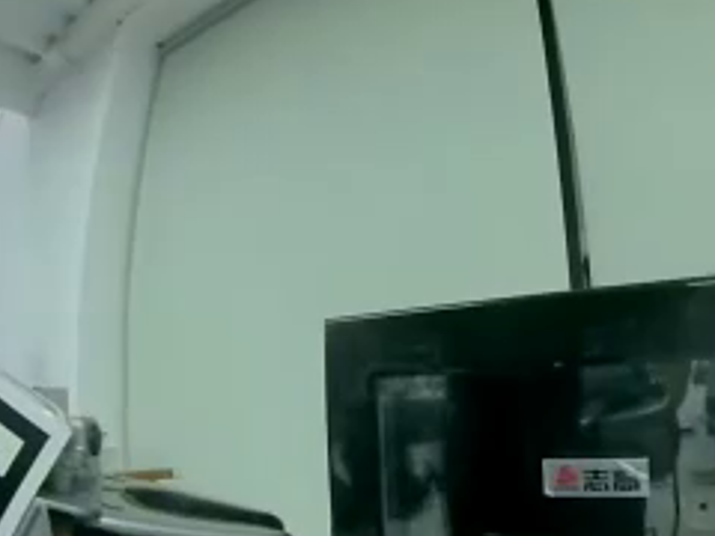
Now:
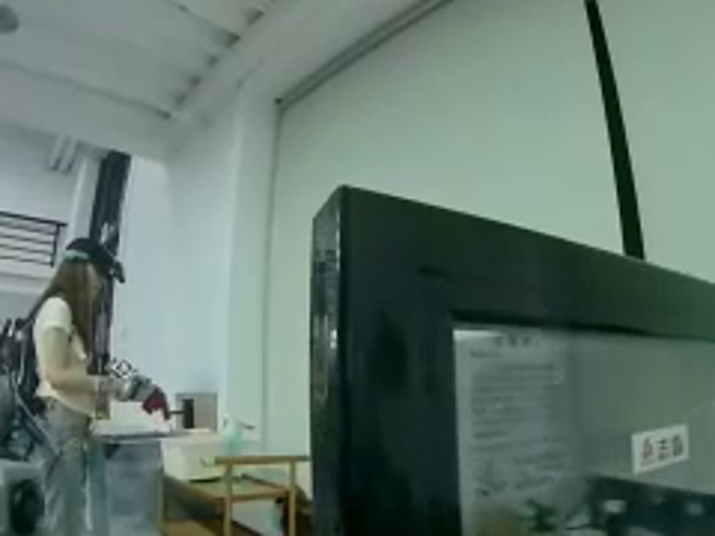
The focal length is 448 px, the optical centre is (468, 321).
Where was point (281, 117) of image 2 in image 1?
[161, 65]
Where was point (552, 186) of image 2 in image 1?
[482, 158]
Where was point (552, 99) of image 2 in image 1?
[484, 56]
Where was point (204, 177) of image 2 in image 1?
[66, 133]
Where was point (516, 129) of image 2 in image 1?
[439, 87]
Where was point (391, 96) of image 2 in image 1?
[292, 45]
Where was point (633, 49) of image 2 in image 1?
[580, 10]
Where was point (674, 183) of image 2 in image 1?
[623, 159]
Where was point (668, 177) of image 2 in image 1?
[616, 152]
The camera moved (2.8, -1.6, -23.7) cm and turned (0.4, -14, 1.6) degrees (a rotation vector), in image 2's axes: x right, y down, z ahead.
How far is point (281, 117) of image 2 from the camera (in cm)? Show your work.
Match in image 1: (161, 65)
Lens distortion: too large to triangulate
Estimated depth ≈ 217.0 cm
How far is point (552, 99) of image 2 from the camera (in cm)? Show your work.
Match in image 1: (484, 56)
Lens distortion: too large to triangulate
Estimated depth ≈ 129.9 cm
